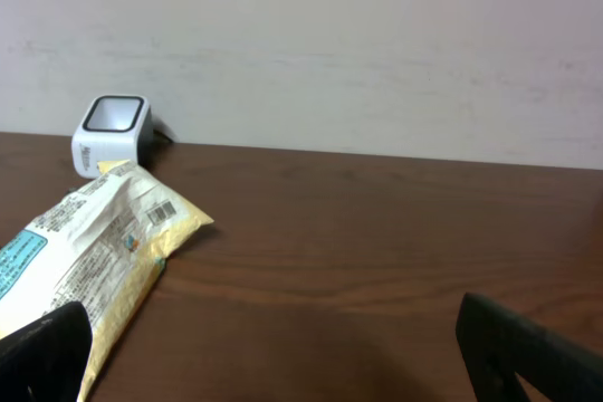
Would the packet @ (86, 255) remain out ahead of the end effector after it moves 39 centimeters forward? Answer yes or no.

No

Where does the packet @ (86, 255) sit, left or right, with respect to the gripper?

left

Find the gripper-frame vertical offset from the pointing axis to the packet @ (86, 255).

8.1 centimeters down

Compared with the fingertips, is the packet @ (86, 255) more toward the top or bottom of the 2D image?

Top

